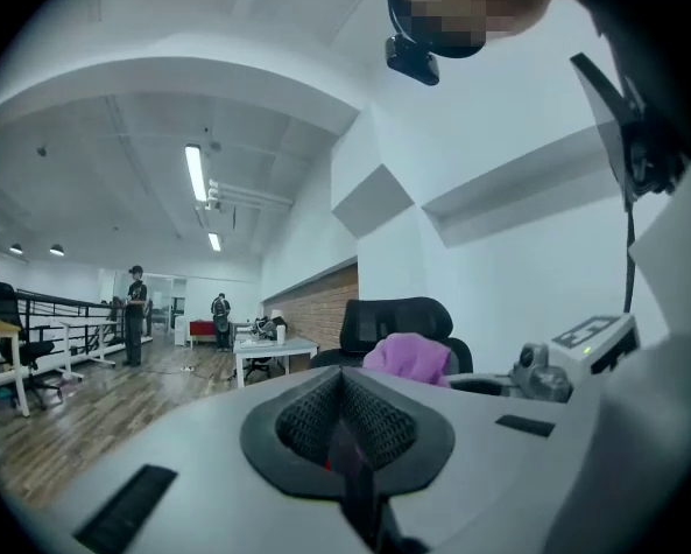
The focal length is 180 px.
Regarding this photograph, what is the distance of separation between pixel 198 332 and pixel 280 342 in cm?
423.0

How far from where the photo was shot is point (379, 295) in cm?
81.3

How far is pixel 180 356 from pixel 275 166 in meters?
4.31

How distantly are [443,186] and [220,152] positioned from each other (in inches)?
112.92

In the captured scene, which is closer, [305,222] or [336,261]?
[336,261]

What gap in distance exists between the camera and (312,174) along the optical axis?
2043 millimetres

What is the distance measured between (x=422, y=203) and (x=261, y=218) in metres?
3.46

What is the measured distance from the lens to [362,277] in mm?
930

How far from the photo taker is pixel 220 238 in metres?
3.97

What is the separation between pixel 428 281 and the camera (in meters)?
0.60

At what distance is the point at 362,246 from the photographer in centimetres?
95.2

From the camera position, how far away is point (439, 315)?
519 millimetres

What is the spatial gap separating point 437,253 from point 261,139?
2477 millimetres

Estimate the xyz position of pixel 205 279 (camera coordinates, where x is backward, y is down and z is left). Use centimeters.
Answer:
(-426.8, 4.5, 403.0)

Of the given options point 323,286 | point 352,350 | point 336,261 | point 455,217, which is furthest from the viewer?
point 323,286

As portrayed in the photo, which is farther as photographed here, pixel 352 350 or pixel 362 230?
pixel 362 230

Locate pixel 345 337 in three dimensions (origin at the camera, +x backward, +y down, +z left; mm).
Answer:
(-428, 152, -1)

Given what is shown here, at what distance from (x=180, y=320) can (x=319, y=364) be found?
574.5 centimetres

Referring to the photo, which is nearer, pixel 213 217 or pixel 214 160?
pixel 214 160

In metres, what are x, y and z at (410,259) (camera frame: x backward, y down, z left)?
(-0.672, -0.069, -0.256)

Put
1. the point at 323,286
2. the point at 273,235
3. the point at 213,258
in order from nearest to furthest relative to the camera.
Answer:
the point at 323,286 → the point at 273,235 → the point at 213,258

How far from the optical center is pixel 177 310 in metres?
3.82

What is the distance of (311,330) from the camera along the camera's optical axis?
195.0 centimetres
